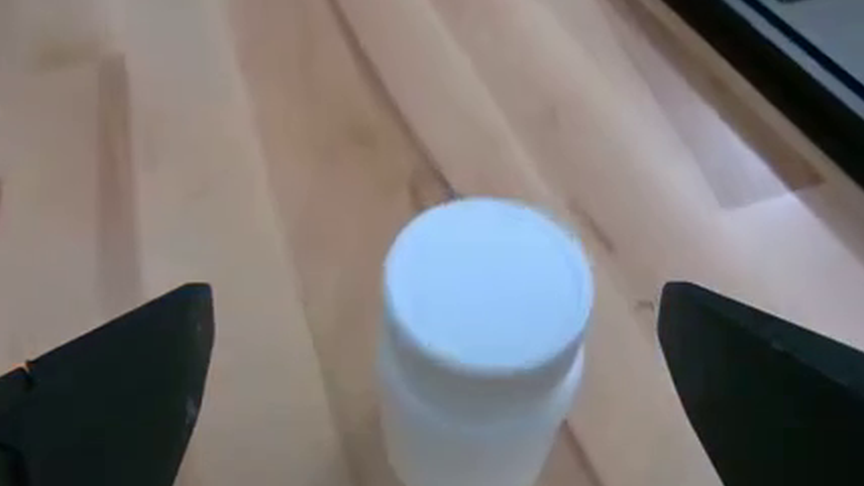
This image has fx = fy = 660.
<question>In a straight line, how far is the white pill bottle at 487,279 from the fingertips? Roughly is fine.</question>
<answer>~0.01 m</answer>
